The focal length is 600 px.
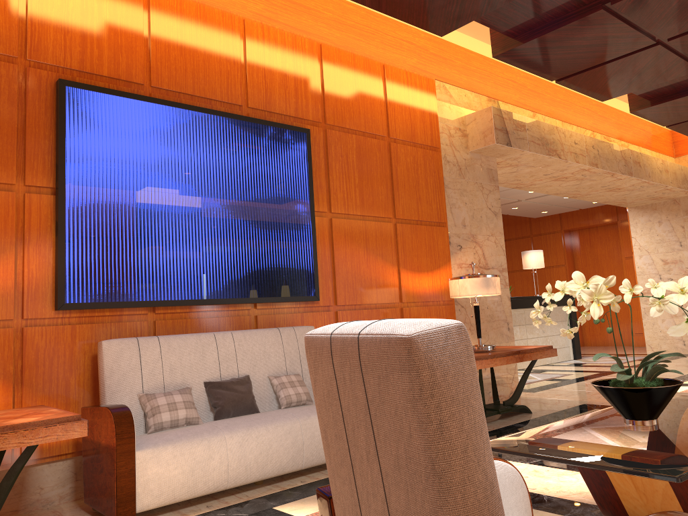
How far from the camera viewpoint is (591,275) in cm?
1361

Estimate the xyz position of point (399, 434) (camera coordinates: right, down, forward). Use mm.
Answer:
(92, 333, 990)

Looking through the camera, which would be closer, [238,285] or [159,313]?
[159,313]

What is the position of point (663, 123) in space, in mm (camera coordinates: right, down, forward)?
(4273, -1474, 7963)

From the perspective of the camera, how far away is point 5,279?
3440 millimetres

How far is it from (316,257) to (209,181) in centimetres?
109

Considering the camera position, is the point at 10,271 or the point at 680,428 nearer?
the point at 680,428

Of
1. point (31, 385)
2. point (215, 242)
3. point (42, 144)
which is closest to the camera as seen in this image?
point (31, 385)

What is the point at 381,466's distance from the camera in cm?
108

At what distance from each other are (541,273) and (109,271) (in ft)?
39.7

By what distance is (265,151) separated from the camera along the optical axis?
186 inches

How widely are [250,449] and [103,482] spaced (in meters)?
0.80

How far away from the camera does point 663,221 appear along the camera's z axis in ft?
35.7

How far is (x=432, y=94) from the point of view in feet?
20.7

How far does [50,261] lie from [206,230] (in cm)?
105

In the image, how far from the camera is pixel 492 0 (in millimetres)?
4498

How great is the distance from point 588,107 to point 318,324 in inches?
238

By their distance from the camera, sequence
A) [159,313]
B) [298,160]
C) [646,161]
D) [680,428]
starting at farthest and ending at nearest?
[646,161] → [298,160] → [159,313] → [680,428]

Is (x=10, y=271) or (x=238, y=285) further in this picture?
(x=238, y=285)

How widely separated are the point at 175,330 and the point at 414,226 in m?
2.65

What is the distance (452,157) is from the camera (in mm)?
6466

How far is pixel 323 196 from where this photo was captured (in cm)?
512

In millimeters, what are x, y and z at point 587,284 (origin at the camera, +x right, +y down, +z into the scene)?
(1004, 208, 2454)
